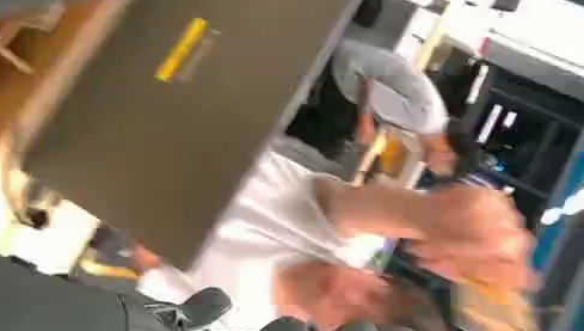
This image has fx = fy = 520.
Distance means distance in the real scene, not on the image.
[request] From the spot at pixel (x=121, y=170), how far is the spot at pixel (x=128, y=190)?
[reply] 2.6 cm
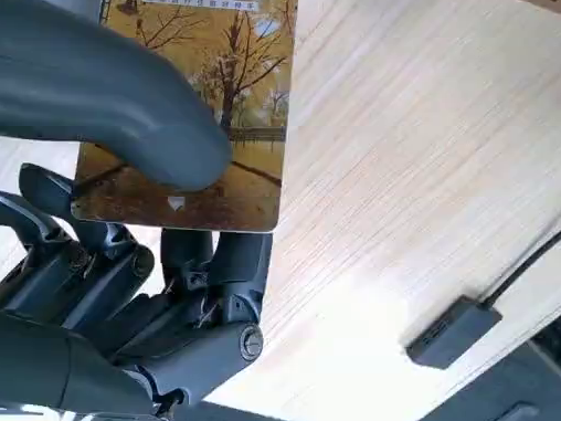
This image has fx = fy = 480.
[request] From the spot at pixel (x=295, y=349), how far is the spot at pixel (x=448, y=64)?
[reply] 22.1 cm
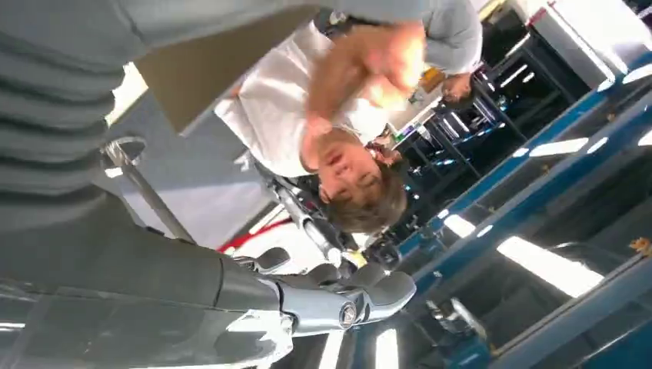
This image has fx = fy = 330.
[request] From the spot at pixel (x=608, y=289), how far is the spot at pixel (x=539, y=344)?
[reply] 51.3 cm
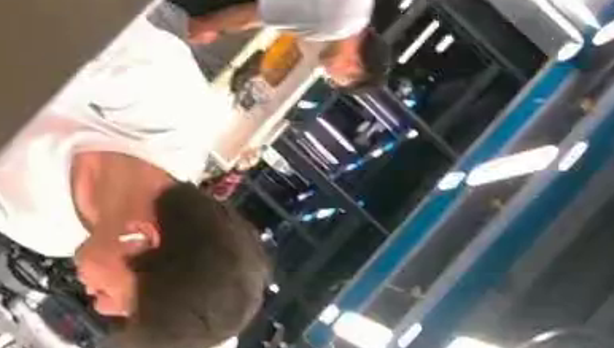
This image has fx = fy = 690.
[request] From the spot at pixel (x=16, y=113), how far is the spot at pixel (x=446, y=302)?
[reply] 378.6 cm
